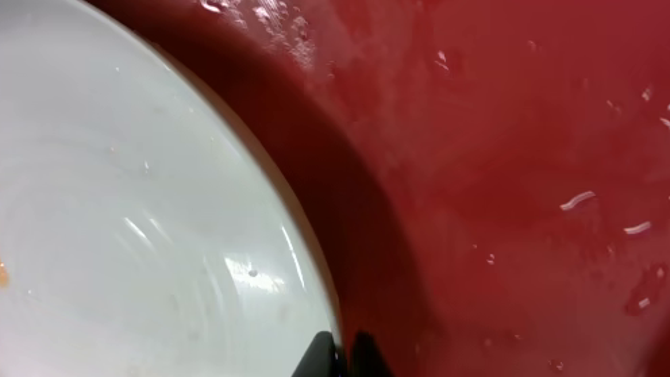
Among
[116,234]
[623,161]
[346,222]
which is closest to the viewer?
[623,161]

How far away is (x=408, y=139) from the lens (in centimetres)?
9.1

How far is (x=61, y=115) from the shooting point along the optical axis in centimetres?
11.5

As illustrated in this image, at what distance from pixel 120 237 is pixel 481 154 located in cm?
9.7

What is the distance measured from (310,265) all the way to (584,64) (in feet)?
0.230

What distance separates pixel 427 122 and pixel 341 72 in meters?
0.021

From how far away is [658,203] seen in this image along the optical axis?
0.079 m

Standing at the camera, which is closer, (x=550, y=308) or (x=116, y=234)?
(x=550, y=308)

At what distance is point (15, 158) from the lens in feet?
0.410

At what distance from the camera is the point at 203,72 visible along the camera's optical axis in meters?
0.102

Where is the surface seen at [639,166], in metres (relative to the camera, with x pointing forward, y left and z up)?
(0.078, -0.056, 0.004)

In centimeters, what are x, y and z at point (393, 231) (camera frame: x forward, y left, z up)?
(9.8, -1.3, -1.0)

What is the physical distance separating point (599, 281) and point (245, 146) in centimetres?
8.0

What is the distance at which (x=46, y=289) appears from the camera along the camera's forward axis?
137 millimetres

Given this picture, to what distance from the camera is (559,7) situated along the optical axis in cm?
7.5

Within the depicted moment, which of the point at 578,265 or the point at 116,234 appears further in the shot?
the point at 116,234

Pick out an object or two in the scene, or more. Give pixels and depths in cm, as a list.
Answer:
- white plate (92, 219): 12.3 cm

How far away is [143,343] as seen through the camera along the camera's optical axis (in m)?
0.130
